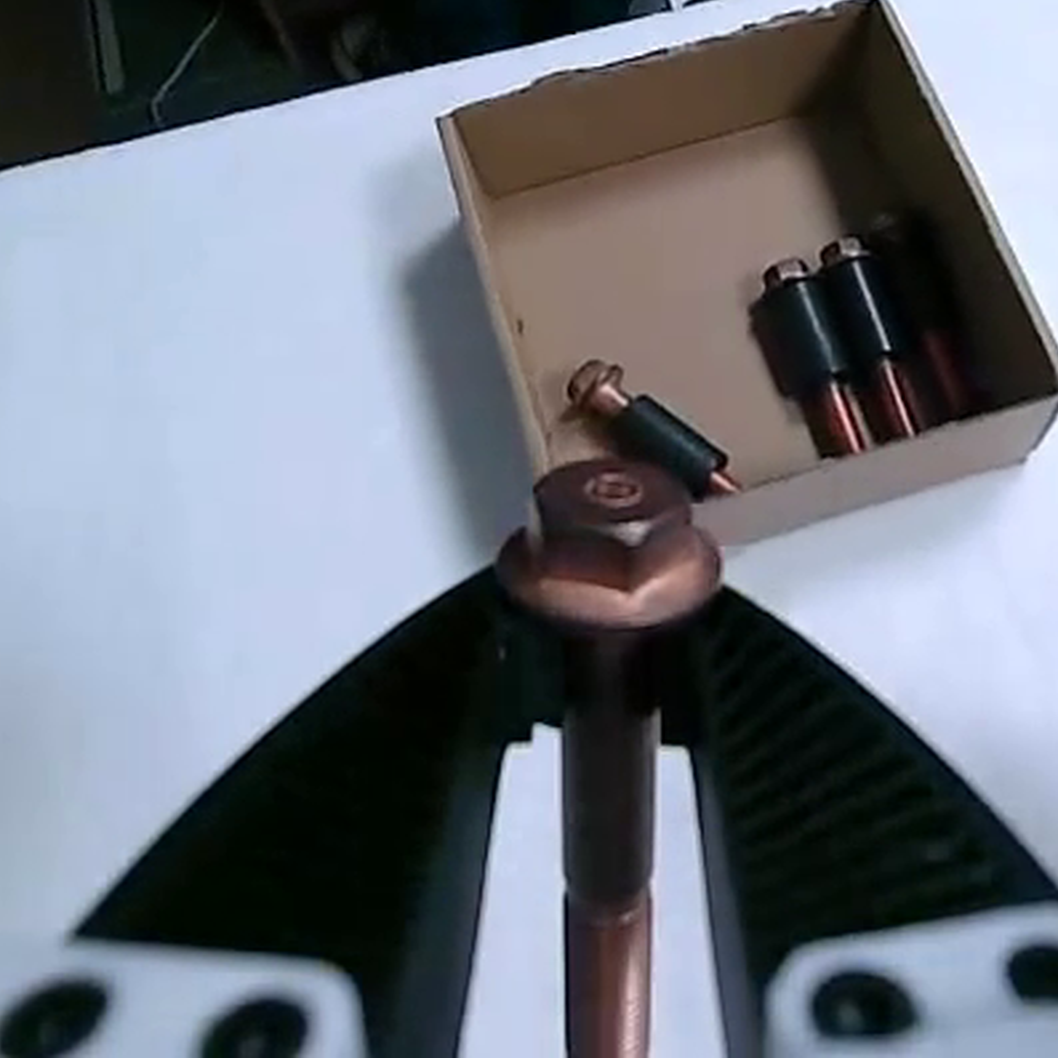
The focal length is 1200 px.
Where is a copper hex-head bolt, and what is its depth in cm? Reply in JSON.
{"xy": [611, 563], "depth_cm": 12.0}
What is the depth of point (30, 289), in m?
0.430
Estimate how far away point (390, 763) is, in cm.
10.0
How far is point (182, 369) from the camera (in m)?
0.413
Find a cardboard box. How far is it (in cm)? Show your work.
Position in the image: (635, 190)
Edges: (694, 47), (828, 516)
Size in the image = √((828 − 694)² + (516 − 47)²) = 488 px
Real size ≈ 16.0 cm
Distance = focal length × real size ÷ size in the image = 1200 × 16.0 ÷ 488 = 39.3 cm
